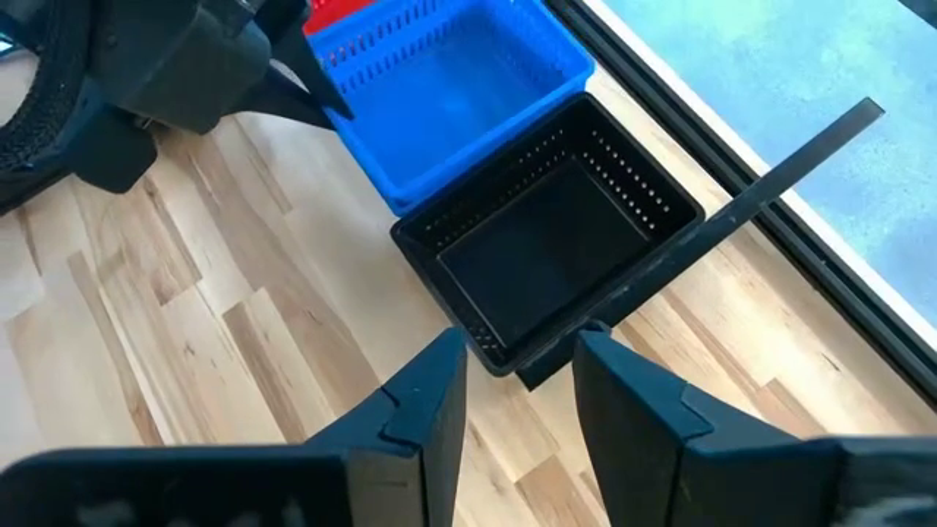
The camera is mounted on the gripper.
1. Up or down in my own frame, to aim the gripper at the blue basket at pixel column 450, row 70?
Up.
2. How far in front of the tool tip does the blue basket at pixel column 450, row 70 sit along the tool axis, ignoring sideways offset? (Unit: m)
Approx. 0.336 meters.
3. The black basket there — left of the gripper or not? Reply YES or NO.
NO.
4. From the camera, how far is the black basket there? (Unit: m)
Approx. 0.370 meters.
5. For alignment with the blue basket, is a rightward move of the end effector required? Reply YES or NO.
NO.
